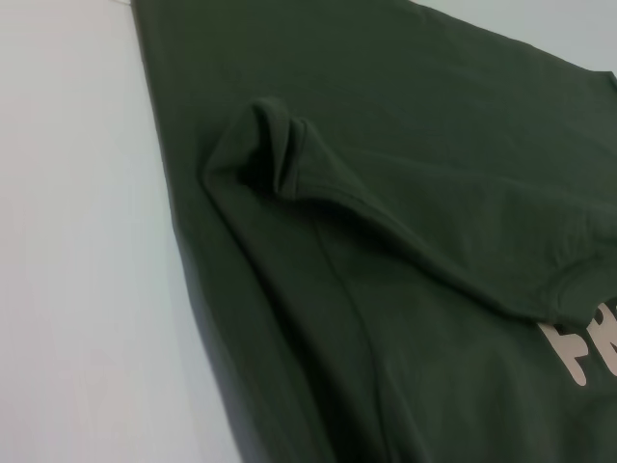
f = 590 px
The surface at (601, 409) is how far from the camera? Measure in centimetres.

29.2 cm

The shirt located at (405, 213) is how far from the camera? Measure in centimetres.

30.8 cm

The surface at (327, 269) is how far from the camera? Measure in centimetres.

25.5 cm

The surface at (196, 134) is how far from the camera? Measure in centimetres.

26.8 cm

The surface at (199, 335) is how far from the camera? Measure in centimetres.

21.4 cm

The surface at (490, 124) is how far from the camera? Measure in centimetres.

42.0 cm

